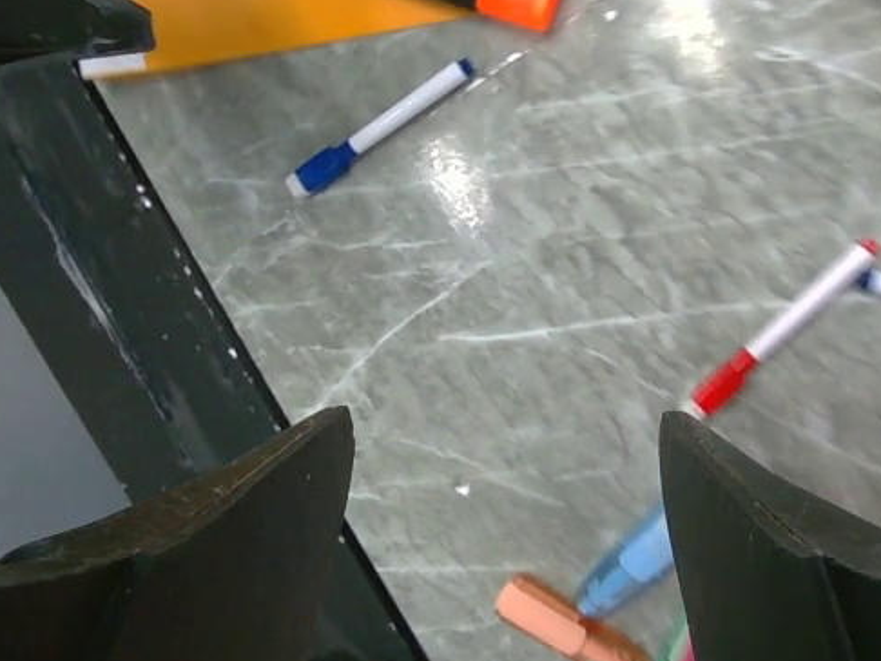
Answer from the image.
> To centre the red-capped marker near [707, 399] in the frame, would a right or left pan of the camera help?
Right.
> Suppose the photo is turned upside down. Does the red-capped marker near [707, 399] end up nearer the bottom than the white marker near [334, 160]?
No.
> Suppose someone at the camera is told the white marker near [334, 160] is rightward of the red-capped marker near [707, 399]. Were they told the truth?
No.
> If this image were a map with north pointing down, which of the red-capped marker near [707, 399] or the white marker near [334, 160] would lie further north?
The red-capped marker.
